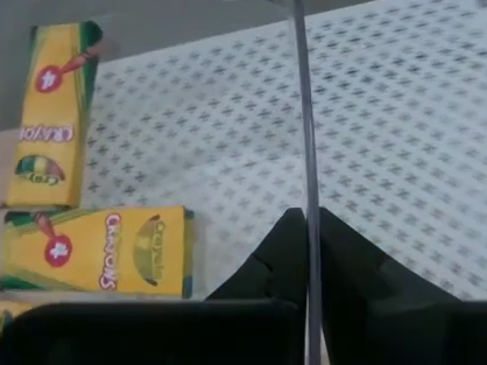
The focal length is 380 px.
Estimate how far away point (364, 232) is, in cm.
23.1
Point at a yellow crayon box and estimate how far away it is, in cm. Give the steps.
Location: (112, 250)
Edge pixels: (94, 290), (97, 210)
Apparent size = √((97 - 94)² + (290 - 210)²) = 80 px
Real size ≈ 3.2 cm
Distance from the camera = focal length · real size / apparent size = 380 · 3.2 / 80 = 15.2 cm
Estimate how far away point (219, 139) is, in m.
0.26
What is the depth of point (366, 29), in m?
0.28
